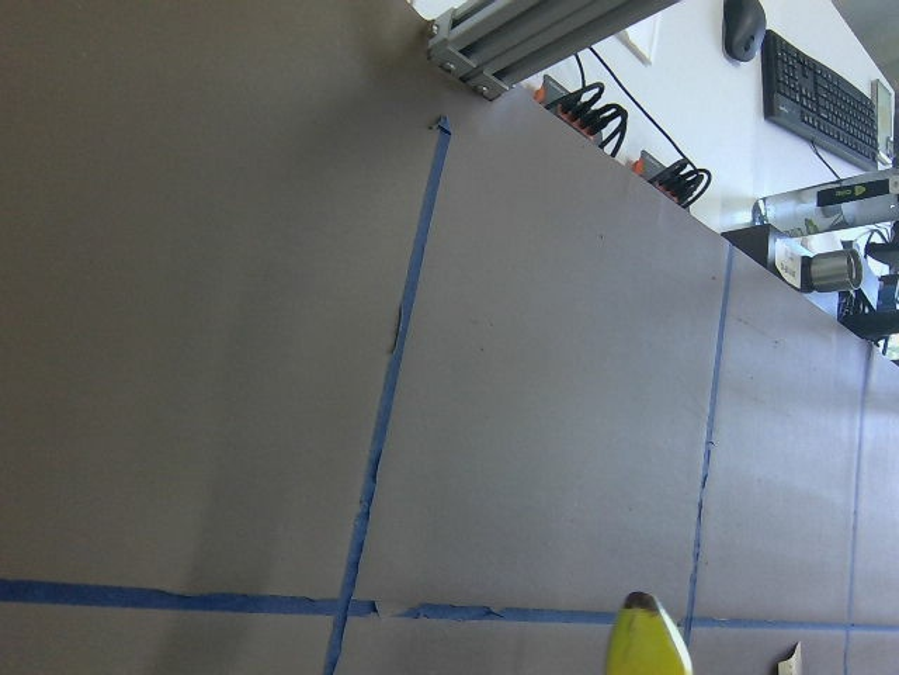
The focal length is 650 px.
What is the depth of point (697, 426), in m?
0.66
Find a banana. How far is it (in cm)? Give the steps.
Pixel: (648, 646)
Edge pixels: (611, 633), (679, 633)
Size in the image = 679 − 611 = 68 px
True size ≈ 3.0 cm
Depth = focal length × true size ÷ size in the image = 650 × 3.0 ÷ 68 = 28.7 cm
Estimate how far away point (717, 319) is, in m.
0.70
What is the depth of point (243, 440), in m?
0.37
